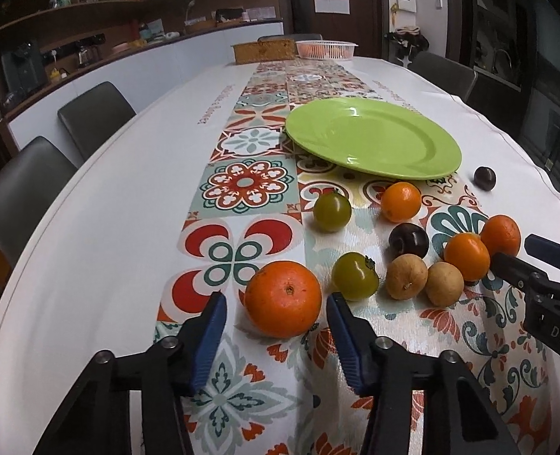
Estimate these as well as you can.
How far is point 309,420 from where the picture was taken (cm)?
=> 9.1 centimetres
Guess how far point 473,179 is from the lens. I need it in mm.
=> 212 millimetres
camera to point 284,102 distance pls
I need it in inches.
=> 15.1 inches
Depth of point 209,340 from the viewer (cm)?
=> 8.6 centimetres
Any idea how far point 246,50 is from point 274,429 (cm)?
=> 110.6 centimetres
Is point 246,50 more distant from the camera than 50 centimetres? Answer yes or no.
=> Yes
